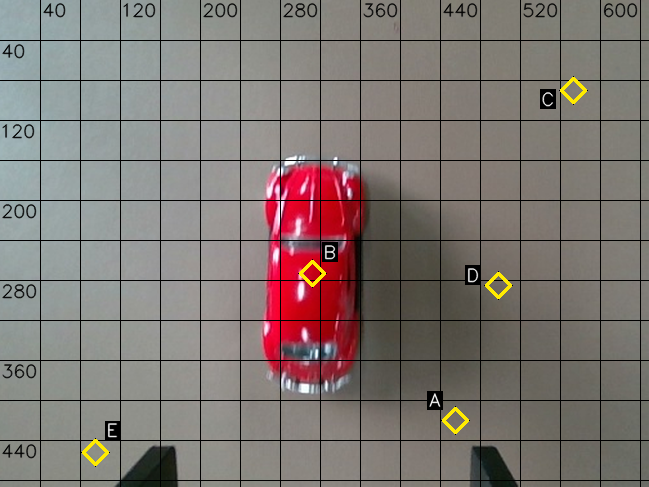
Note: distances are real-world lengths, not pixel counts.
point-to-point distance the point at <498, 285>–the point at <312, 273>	4.2 in.
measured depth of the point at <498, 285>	10.0 in.
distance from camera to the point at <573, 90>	9.9 in.
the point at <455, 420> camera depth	10.1 in.
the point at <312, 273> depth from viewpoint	8.2 in.
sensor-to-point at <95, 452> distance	10.2 in.
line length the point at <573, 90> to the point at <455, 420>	7.2 in.
